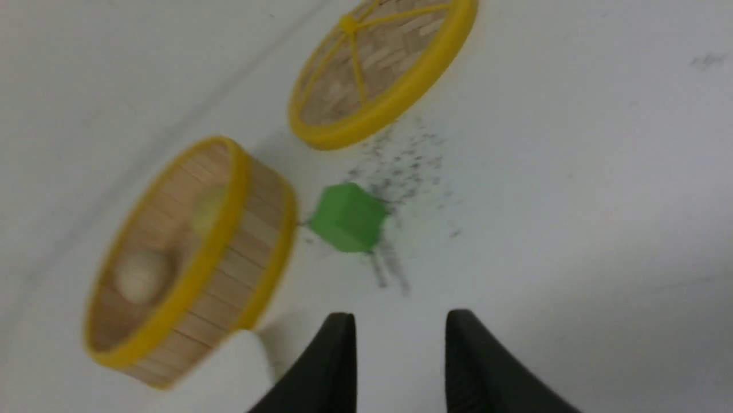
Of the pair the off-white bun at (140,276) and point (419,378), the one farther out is the off-white bun at (140,276).
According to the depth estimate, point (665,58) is 27.3cm from the camera.
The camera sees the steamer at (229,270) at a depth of 36.0cm.
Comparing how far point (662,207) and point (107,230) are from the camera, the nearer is point (662,207).
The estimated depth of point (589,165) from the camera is 26.4cm.
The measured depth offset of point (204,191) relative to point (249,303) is 8.5cm.
